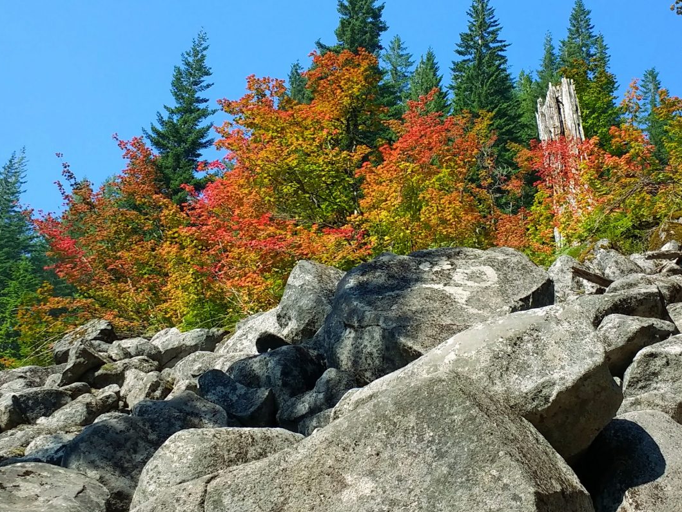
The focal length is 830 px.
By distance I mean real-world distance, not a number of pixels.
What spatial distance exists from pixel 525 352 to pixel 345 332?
4.57 metres

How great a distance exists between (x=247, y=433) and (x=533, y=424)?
199cm

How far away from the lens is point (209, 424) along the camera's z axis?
346 inches

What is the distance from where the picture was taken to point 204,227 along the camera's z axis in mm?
18308

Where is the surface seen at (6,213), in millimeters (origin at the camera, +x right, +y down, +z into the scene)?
(-22796, -3050, 57719)

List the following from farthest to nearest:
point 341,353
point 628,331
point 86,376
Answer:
point 86,376 > point 341,353 > point 628,331

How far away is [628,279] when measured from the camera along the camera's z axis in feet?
34.7

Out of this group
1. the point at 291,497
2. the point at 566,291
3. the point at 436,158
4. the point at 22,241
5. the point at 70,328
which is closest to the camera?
the point at 291,497

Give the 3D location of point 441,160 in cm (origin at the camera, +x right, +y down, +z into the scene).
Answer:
(223, -211, 1816)

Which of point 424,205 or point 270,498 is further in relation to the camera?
point 424,205

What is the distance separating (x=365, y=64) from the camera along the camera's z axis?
24399 mm

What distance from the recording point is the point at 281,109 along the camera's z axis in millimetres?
19917

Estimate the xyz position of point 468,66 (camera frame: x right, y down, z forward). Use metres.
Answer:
(7.21, -10.69, 45.65)

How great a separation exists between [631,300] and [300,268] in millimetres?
4909

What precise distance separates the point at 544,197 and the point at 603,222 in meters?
4.46

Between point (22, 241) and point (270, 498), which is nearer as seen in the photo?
point (270, 498)

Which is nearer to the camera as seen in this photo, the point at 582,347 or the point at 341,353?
the point at 582,347

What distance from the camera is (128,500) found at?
6965 mm

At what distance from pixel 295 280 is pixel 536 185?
16.9 metres

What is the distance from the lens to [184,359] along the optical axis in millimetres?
13243

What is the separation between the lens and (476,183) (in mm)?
33455

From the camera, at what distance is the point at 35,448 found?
1059 centimetres

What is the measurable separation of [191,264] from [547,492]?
50.8 feet
